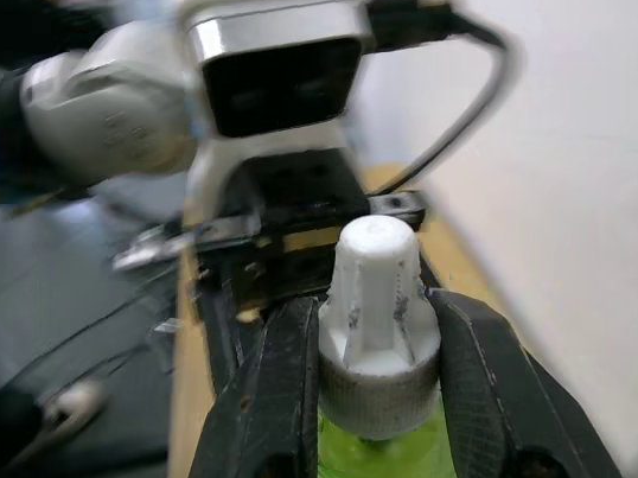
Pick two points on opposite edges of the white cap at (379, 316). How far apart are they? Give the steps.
Physical size: about 4.3 cm
Endpoints: (379, 216), (379, 439)
Apparent size = 439 - 216 = 223 px
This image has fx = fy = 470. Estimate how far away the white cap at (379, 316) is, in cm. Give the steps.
Depth = focal length * physical size / apparent size = 470 * 4.3 / 223 = 9.1 cm
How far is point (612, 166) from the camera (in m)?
0.293
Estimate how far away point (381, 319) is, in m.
0.082
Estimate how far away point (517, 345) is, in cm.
7.3
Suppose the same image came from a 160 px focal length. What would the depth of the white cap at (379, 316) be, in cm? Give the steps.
Depth = focal length * physical size / apparent size = 160 * 4.3 / 223 = 3.1 cm
